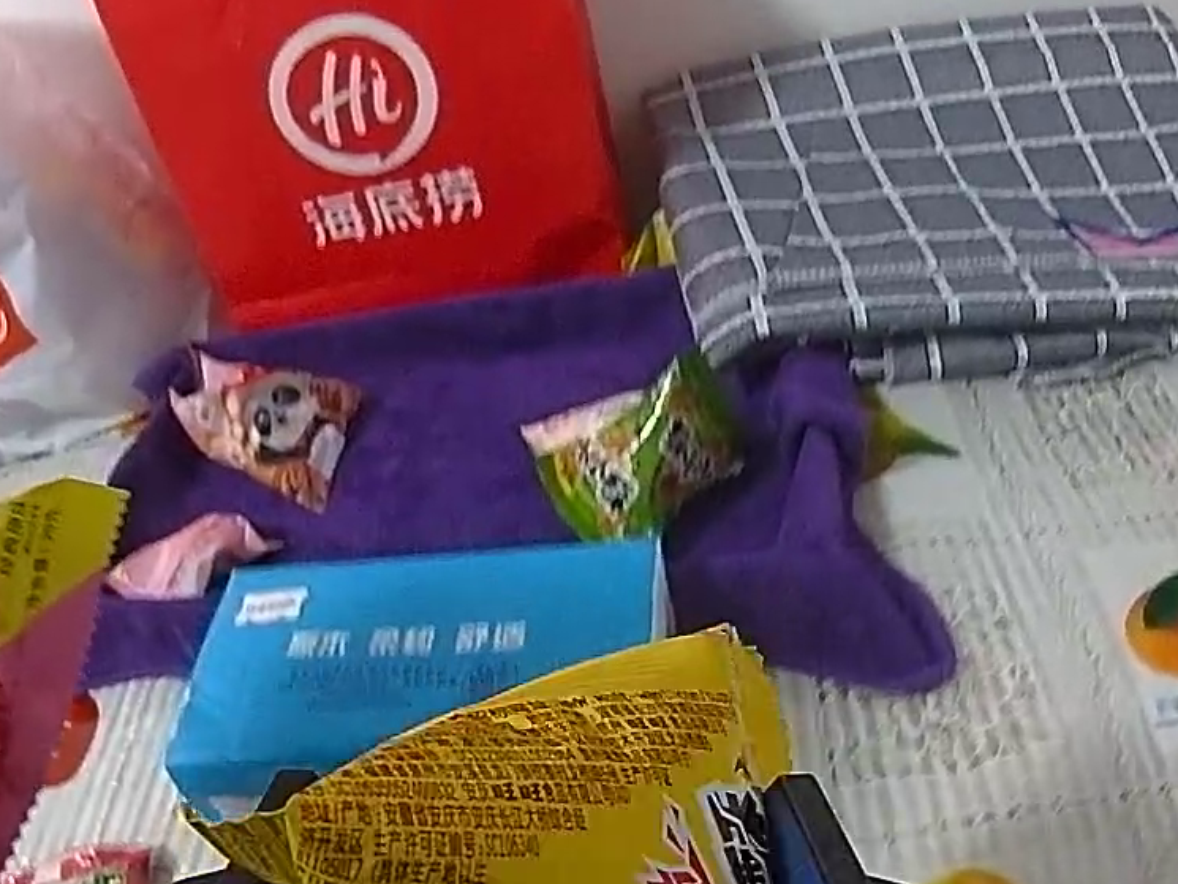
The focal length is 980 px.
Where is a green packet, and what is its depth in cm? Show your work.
Position in the image: (619, 464)
Edges: (550, 498), (733, 414)
Size in the image = sqrt((733 - 550)^2 + (498 - 414)^2) = 201 px
True size ≈ 8.0 cm
Depth = focal length * true size / size in the image = 980 * 8.0 / 201 = 39.0 cm
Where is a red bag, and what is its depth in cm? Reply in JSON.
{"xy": [354, 49], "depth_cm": 41.2}
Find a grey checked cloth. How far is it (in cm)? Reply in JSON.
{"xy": [1031, 193], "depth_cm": 43.6}
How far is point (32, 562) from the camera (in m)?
0.17
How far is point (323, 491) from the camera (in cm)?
45.1
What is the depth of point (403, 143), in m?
0.45
